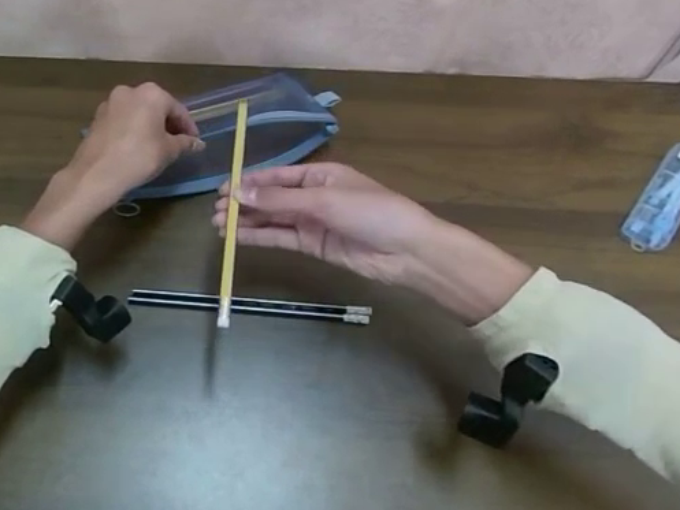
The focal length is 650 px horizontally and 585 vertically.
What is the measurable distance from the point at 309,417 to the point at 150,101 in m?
0.28

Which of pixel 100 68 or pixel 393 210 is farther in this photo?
pixel 100 68

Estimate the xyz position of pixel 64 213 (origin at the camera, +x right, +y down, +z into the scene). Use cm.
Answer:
(-17.3, -2.7, 39.1)

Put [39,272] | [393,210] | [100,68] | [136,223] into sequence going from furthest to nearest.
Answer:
[100,68] → [136,223] → [393,210] → [39,272]

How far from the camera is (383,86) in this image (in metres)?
0.69

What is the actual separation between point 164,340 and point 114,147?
17.3cm

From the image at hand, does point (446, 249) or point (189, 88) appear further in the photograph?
point (189, 88)

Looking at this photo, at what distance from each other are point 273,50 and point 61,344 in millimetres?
373

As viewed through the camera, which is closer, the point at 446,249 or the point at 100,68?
the point at 446,249

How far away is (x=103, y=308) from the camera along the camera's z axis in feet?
1.36

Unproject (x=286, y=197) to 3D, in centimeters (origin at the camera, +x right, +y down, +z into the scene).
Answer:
(-3.3, -4.1, 42.6)

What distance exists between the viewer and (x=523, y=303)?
0.41m

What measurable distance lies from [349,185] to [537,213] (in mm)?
237

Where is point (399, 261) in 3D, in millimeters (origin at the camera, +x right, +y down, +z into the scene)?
(35, 3, 430)

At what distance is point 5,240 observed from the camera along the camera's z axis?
1.237ft

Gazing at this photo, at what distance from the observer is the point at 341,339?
1.751 feet

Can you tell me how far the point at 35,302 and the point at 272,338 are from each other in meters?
0.20

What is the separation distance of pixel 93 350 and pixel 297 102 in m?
0.31

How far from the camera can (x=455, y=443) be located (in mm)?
514

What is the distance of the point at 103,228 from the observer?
1.739 feet

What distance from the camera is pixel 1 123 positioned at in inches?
22.37

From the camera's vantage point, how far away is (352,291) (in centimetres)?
54.5

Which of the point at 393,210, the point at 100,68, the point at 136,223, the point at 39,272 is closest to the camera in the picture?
the point at 39,272
